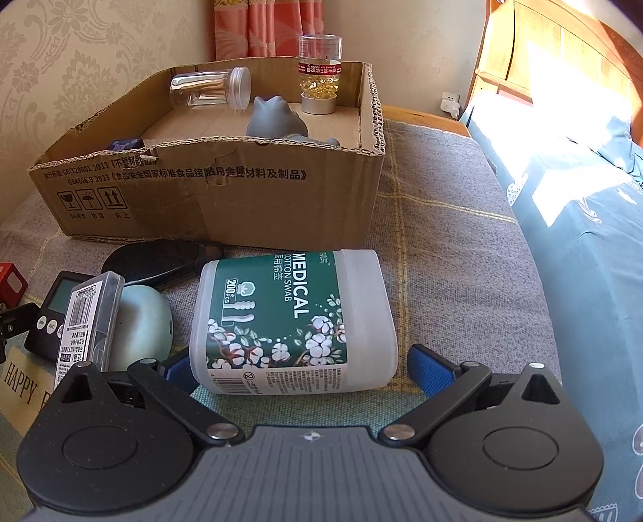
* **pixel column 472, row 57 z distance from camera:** 91.6 cm.
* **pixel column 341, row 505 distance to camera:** 3.7 cm.
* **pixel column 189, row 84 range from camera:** 27.4 cm.
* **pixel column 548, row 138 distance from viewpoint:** 66.0 cm.
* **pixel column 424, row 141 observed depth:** 30.2 cm.
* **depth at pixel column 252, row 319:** 11.7 cm.
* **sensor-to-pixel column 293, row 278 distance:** 12.8 cm.
